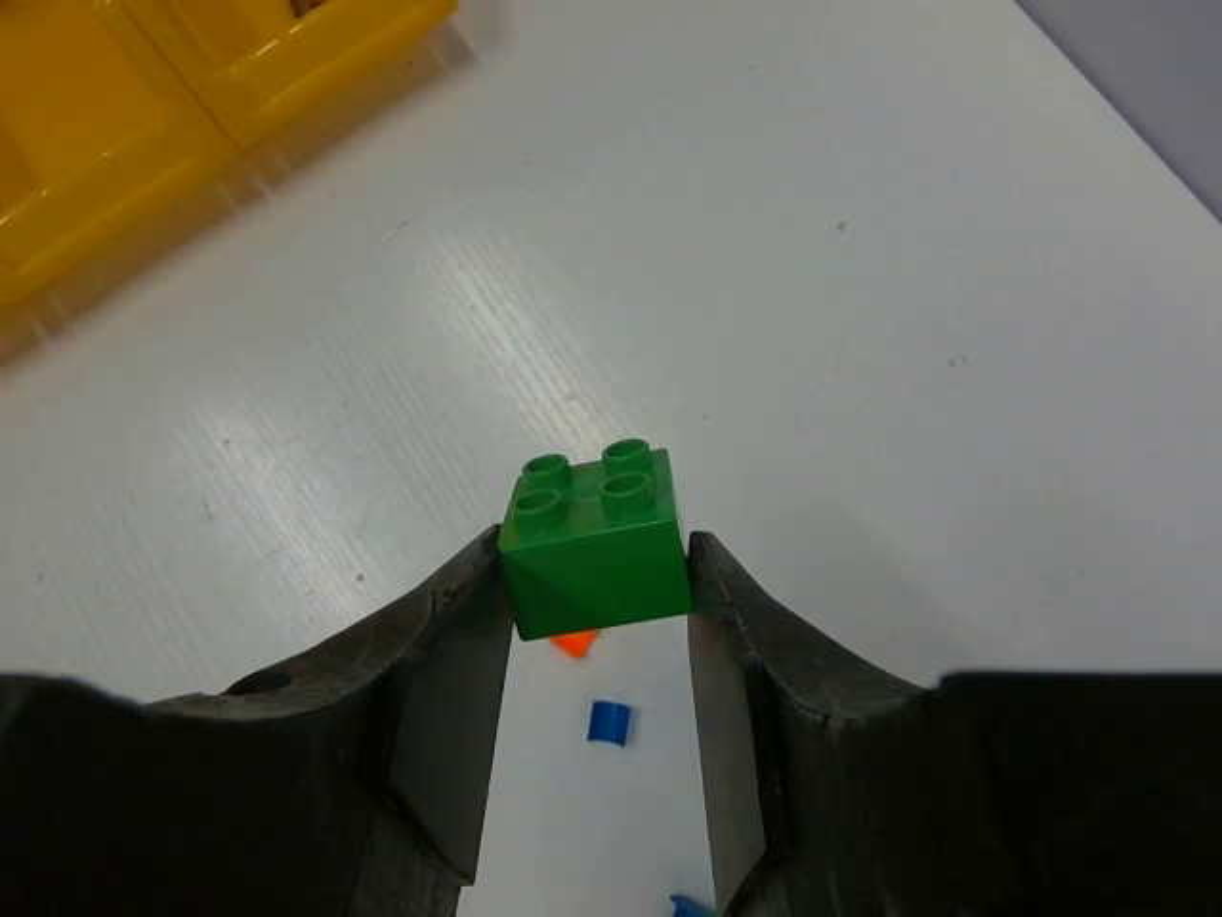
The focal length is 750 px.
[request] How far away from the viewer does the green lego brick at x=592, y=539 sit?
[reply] 125 millimetres
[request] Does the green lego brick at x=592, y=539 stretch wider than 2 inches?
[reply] nope
